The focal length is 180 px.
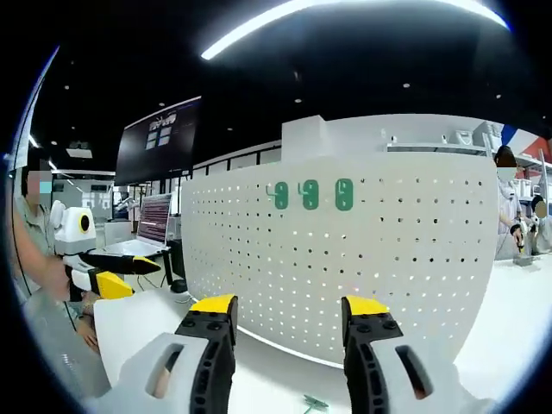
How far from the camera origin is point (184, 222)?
483 millimetres

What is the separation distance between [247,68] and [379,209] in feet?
8.349

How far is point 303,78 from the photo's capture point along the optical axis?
1980 mm

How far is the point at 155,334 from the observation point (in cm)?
27.1

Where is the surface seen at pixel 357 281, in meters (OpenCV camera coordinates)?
(0.102, 0.100, 0.234)

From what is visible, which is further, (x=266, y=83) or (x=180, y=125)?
(x=266, y=83)

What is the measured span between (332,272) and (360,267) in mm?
43

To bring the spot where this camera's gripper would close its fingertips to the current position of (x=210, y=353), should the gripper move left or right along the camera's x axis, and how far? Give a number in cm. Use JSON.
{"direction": "left", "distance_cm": 3.9}

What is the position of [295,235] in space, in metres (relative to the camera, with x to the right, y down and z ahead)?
(0.015, 0.037, 0.285)

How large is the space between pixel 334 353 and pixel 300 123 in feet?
10.391

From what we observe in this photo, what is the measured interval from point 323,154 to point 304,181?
2.592 metres

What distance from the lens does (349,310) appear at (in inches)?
3.26

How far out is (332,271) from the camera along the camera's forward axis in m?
0.254

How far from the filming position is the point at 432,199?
179mm

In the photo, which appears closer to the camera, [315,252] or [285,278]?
[315,252]

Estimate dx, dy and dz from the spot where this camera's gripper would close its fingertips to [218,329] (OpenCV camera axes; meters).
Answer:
(-0.040, -0.004, -0.065)

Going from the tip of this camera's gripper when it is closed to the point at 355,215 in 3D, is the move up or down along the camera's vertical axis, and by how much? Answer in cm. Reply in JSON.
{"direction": "up", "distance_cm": 5.0}

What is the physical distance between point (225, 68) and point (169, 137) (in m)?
1.982

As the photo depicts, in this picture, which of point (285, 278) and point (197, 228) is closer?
point (285, 278)

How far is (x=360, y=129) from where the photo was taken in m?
2.474

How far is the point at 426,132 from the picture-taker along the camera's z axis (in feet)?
6.208

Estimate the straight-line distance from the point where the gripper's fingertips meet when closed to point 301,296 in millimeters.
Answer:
177

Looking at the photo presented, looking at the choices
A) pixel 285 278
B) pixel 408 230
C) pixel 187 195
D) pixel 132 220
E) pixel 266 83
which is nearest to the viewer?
pixel 408 230

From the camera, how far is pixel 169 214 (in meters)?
0.678

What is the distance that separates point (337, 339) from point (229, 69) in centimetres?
275.0

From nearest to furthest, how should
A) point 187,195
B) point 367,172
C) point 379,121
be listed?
point 367,172 < point 187,195 < point 379,121

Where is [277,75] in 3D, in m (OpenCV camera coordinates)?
(-0.116, -1.830, 1.958)
